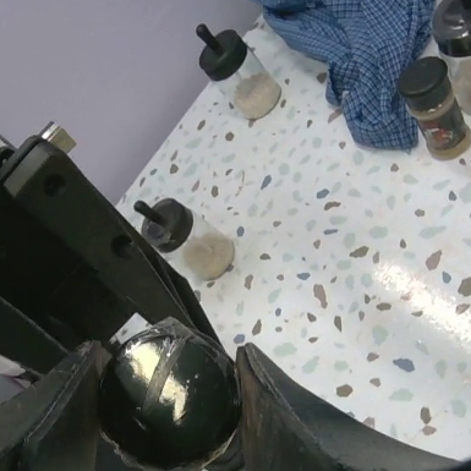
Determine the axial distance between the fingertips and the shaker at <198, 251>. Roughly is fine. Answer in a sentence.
The gripper's remaining advance to be level with the shaker at <198, 251> is 0.32 m.
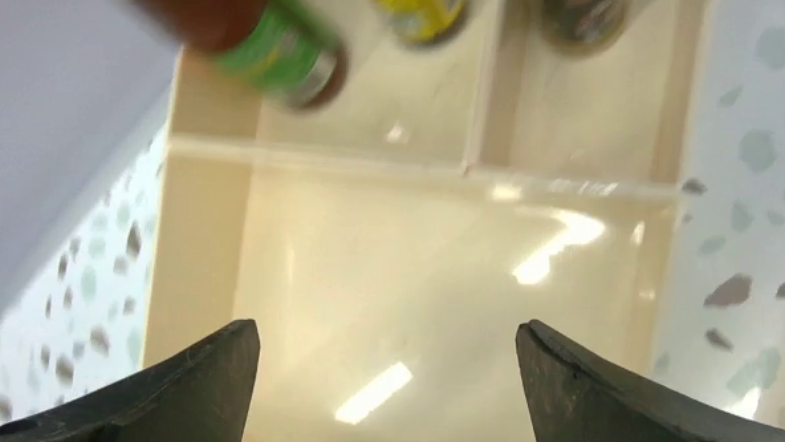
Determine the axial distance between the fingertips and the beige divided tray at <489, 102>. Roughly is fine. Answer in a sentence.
The gripper's remaining advance to be level with the beige divided tray at <489, 102> is 0.10 m.
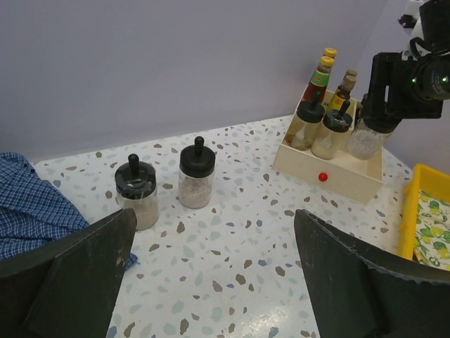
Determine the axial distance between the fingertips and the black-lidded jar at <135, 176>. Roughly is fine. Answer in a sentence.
The gripper's remaining advance to be level with the black-lidded jar at <135, 176> is 0.19 m.
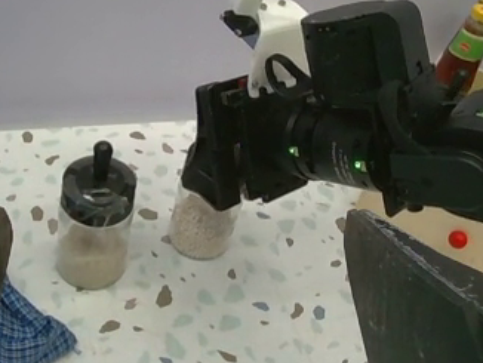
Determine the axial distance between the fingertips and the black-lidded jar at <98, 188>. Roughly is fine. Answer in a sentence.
The gripper's remaining advance to be level with the black-lidded jar at <98, 188> is 0.20 m.
